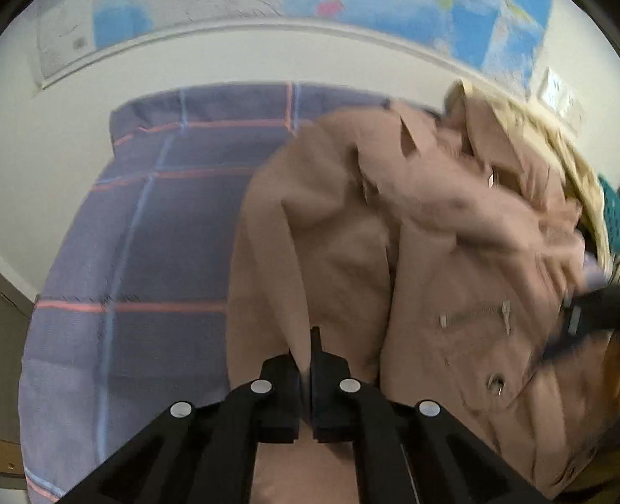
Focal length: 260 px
What's the z-distance of the coat at pixel x=343, y=244 from the camera? [mm]
Approx. 161 mm.

How much distance separates the camera from the bed at pixel x=155, y=234? [mm]
Approx. 178 mm.

Measure the coat at pixel x=343, y=244 to the bed at pixel x=155, y=234, straight line. [mm]
Approx. 147 mm.

between the surface at x=273, y=229 and the surface at x=416, y=277 which is further from camera
The surface at x=416, y=277.

how far is it the surface at x=332, y=325 to the surface at x=416, y=277
[mm]
Approx. 64 mm.

From where this photo was taken, how far away is the surface at x=332, y=325? [mm]
Approx. 138 mm.

